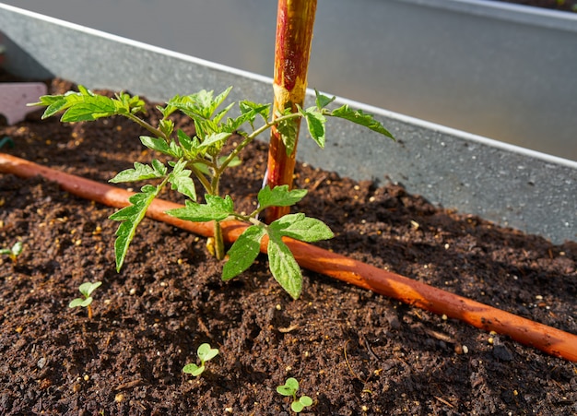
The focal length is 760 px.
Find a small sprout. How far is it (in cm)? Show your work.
Location: (86, 296)
Endpoints: (81, 305), (96, 281)
Size in pixels = √((96 - 81)² + (305 - 281)²) = 28 px
Real size ≈ 2.0 cm
Distance from the camera = focal length · real size / size in pixels = 760 · 2.0 / 28 = 54.3 cm
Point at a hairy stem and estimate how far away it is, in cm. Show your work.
Location: (218, 242)
Endpoints: (217, 221), (219, 259)
Size in pixels = √((219 - 217)² + (259 - 221)²) = 38 px
Real size ≈ 2.8 cm
Distance from the camera = focal length · real size / size in pixels = 760 · 2.8 / 38 = 56.0 cm
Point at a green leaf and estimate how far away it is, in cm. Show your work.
Location: (131, 220)
Endpoints: (116, 270), (148, 184)
Size in pixels = √((148 - 116)² + (270 - 184)²) = 92 px
Real size ≈ 5.4 cm
Distance from the camera = focal length · real size / size in pixels = 760 · 5.4 / 92 = 44.6 cm
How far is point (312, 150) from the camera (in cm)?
68.4
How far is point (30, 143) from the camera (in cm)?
71.5
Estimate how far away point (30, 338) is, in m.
0.518
